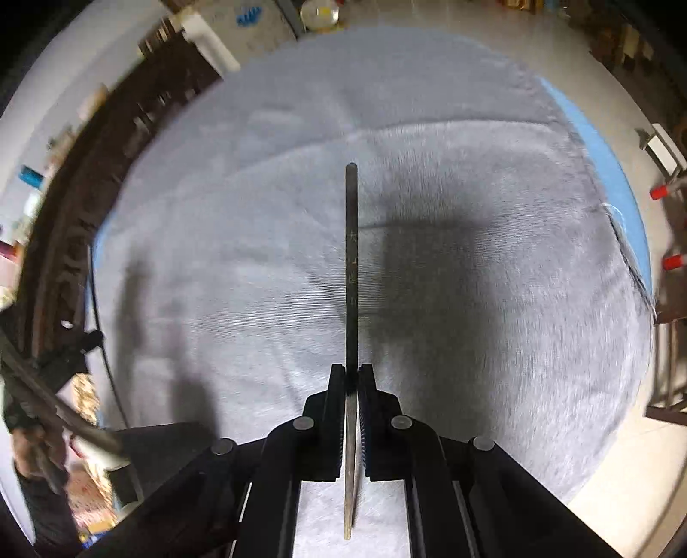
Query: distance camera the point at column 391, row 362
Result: I'd say 18.0 centimetres.
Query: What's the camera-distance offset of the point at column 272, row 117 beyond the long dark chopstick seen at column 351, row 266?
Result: 14.6 centimetres more distance.
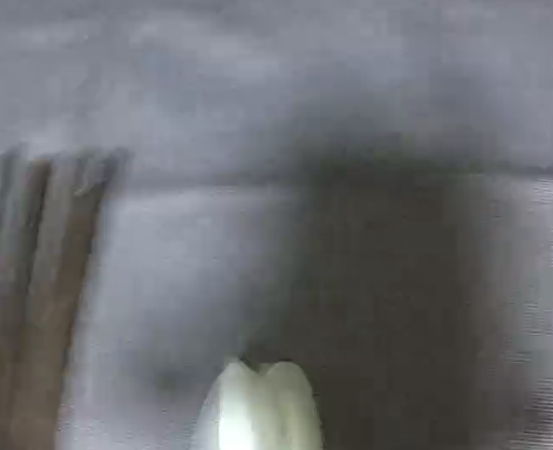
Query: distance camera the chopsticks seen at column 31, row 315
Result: I'd say 19.6 centimetres.
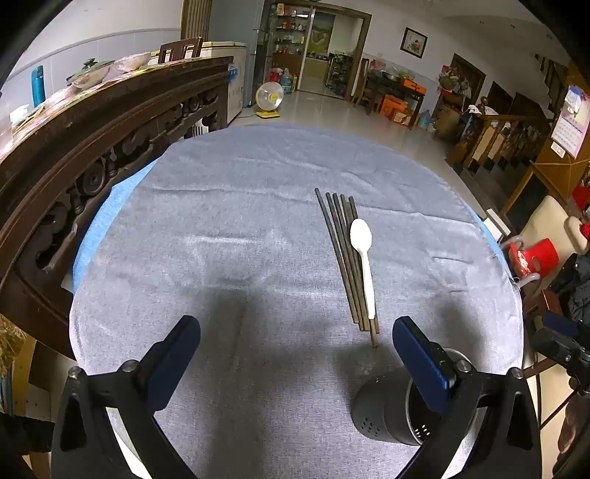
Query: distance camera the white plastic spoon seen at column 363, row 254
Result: I'd say 29.2 centimetres.
